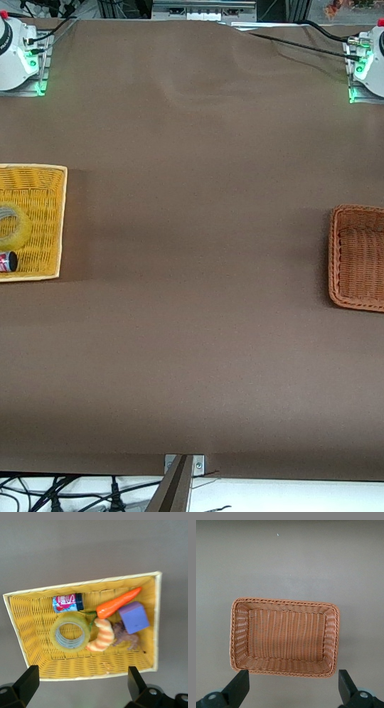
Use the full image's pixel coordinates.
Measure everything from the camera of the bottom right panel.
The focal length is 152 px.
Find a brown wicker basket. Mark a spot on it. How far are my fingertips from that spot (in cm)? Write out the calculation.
Where the fingertips would meet: pixel (294, 673), depth ≈ 16.4 cm
Brown wicker basket: pixel (285, 601), depth ≈ 47.8 cm
Ahead = object depth − fingertip depth = 47.8 − 16.4 = 31.4 cm
Right of the fingertips ≈ -4.8 cm
Down from the fingertips ≈ -10.6 cm
Total distance = √(ahead² + right² + down²) = √(31.4² + (-4.8)² + (-10.6)²) = 33.5 cm
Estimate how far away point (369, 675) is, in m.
0.555
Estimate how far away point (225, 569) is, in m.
0.533
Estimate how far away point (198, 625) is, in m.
0.541
